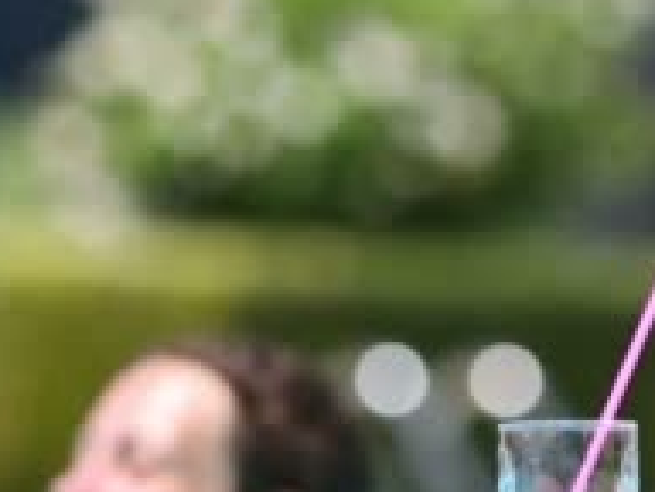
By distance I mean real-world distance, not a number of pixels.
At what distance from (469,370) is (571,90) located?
400cm

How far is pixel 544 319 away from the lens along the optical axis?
15836 millimetres

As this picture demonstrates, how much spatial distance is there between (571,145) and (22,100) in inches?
249

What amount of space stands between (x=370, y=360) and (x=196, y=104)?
3.69m

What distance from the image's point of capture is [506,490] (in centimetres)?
389

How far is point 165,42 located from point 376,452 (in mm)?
4550

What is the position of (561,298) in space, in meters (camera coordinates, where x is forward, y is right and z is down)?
(15.87, 1.11, 0.25)

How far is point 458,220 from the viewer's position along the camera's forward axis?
1763cm

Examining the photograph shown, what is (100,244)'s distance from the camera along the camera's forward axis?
49.3 feet

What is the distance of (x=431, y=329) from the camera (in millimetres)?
15629

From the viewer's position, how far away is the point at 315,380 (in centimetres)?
553

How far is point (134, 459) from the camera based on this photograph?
202 inches

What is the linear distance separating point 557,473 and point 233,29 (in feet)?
45.4

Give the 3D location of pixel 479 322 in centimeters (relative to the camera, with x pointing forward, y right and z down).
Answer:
(1577, 72, 36)

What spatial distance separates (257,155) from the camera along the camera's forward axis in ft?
55.8

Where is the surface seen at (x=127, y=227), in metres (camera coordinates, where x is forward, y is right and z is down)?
(16.24, -0.96, -0.09)

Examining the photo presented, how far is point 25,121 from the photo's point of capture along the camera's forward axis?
20.4 metres

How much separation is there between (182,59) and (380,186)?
1271 mm
